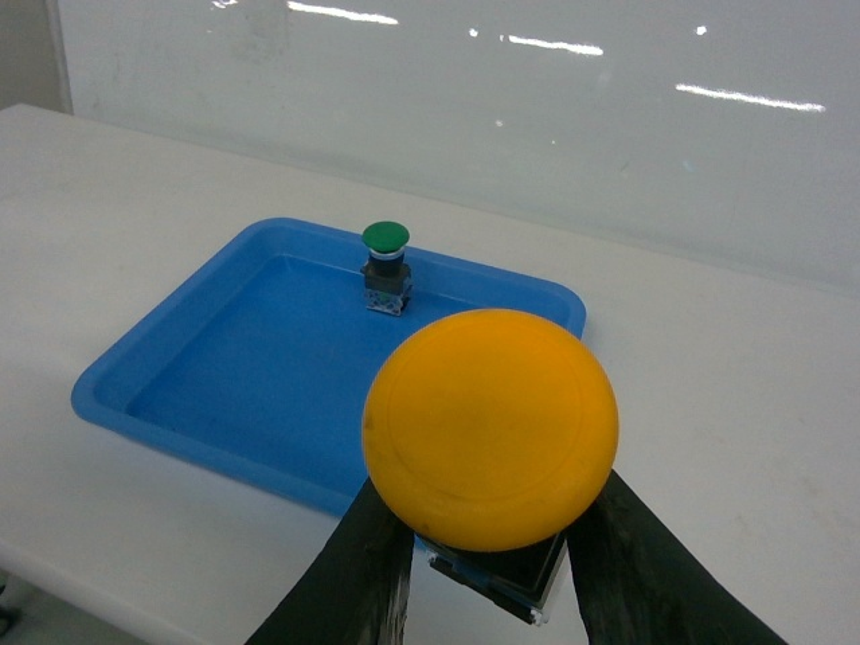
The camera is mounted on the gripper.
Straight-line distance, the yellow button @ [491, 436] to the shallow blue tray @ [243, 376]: 37 centimetres.
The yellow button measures 3 centimetres across.
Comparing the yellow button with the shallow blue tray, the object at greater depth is the shallow blue tray.
